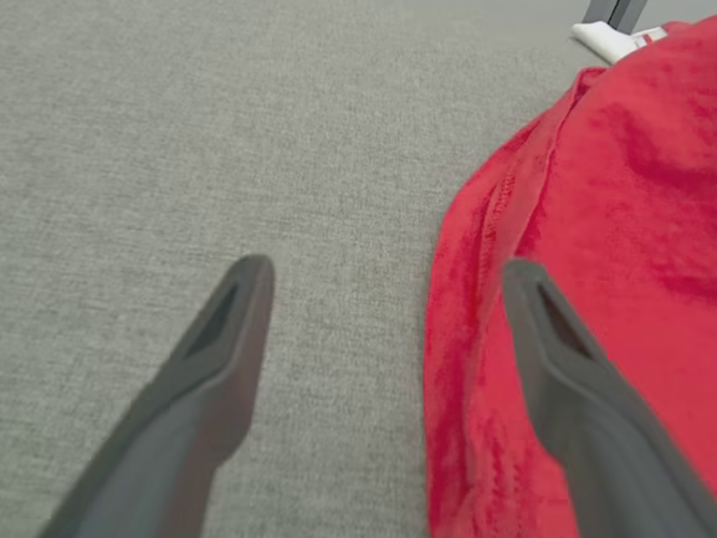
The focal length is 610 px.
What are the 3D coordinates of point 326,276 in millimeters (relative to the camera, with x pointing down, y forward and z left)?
(2, 180, 9)

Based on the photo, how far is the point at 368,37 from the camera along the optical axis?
0.988 feet

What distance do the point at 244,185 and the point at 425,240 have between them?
6.2 cm

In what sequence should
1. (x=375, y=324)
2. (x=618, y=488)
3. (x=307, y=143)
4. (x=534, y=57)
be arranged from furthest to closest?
(x=534, y=57)
(x=307, y=143)
(x=375, y=324)
(x=618, y=488)

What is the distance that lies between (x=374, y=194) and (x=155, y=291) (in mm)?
78

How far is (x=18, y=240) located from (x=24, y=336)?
0.111 feet

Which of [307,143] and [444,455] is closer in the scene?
[444,455]

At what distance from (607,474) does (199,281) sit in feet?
0.422

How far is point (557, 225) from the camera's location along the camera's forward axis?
186 millimetres

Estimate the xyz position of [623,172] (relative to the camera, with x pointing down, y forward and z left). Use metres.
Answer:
(-0.033, 0.196, -0.089)

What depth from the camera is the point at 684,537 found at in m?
0.059

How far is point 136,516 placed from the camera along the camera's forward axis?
0.064 m

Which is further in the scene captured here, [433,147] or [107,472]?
[433,147]

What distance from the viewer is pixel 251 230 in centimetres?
18.9

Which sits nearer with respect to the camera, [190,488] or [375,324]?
[190,488]

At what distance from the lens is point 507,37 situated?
0.326 meters

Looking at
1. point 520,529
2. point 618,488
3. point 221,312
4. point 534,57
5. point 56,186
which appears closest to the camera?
point 618,488

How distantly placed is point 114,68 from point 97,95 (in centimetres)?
2.1

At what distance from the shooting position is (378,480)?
0.143m

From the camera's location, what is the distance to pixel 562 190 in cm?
19.0

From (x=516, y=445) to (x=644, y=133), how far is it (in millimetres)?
118

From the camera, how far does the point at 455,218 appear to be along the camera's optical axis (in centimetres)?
19.6

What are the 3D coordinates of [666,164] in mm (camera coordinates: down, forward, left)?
(-34, 191, -101)
